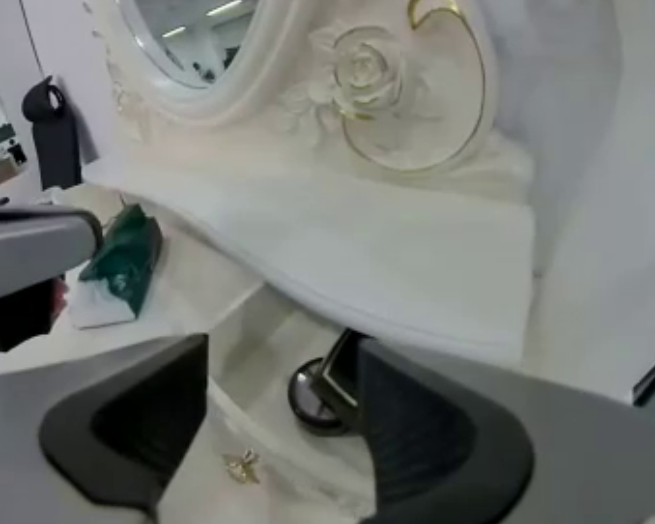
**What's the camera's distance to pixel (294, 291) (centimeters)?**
Approximately 18.0 cm

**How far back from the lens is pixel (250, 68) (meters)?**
Approximately 0.228 m

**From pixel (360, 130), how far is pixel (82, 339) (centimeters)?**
Approximately 35.9 cm

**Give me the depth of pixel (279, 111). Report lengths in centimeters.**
Approximately 26.3 cm

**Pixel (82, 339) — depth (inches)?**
Approximately 10.1 in

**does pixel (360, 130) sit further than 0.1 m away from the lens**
Yes

